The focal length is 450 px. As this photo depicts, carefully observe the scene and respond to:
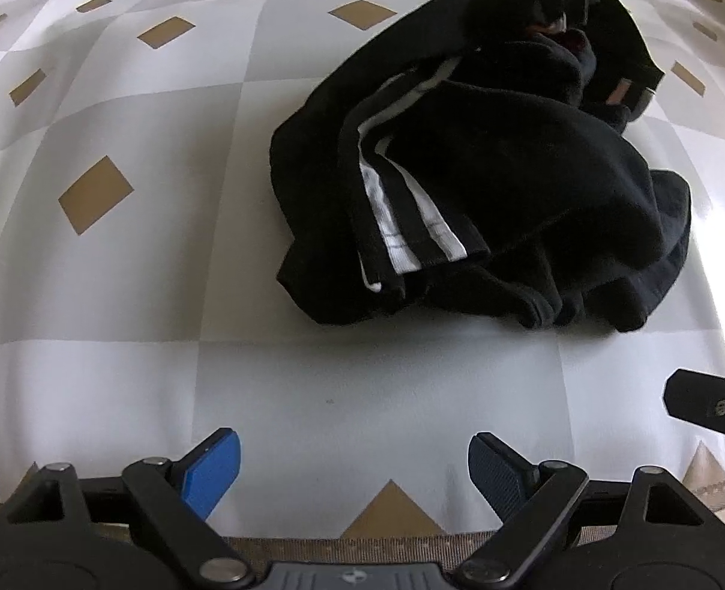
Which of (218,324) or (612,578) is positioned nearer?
(612,578)

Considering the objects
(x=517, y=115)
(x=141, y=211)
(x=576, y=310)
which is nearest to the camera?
(x=517, y=115)

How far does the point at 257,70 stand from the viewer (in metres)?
0.282

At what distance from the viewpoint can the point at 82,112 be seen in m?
0.271

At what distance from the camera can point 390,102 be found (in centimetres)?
20.8

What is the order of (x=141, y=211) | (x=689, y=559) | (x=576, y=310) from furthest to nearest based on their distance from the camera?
(x=141, y=211) → (x=576, y=310) → (x=689, y=559)

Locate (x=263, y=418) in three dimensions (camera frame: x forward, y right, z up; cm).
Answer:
(18.1, -4.2, -5.2)

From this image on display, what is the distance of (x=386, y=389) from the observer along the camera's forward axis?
189 millimetres

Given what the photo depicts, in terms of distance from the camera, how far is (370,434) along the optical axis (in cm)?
18.0

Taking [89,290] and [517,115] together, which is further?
[89,290]

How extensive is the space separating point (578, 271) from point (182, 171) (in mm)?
215

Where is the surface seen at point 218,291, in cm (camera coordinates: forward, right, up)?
(20.7, -6.9, 0.3)

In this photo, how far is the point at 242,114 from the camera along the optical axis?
262 mm

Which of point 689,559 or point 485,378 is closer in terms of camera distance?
point 689,559

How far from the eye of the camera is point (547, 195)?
0.510ft

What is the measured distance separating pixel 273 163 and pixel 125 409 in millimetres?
139

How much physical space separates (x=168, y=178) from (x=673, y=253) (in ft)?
0.963

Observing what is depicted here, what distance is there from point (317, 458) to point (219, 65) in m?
0.275

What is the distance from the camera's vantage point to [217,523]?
160 mm

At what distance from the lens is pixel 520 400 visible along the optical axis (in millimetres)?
189

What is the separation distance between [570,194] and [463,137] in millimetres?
48

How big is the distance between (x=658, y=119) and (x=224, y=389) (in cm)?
37.6

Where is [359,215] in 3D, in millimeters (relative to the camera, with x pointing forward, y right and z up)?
(165, -1, 30)
